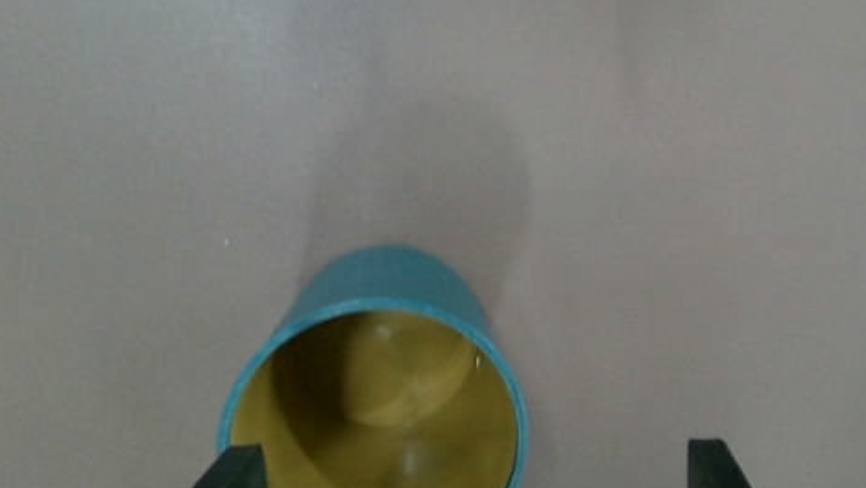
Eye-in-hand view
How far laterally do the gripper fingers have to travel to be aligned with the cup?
4.5cm left
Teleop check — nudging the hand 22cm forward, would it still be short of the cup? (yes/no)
no
